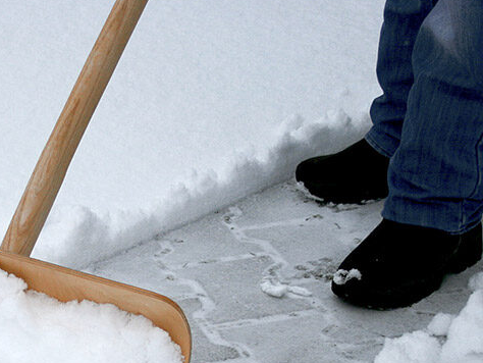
The black boot at x=404, y=264 — depth in feet?

Approximately 5.9 feet

What distance separates the shovel blade from the camera in feet?

Approximately 4.9 feet

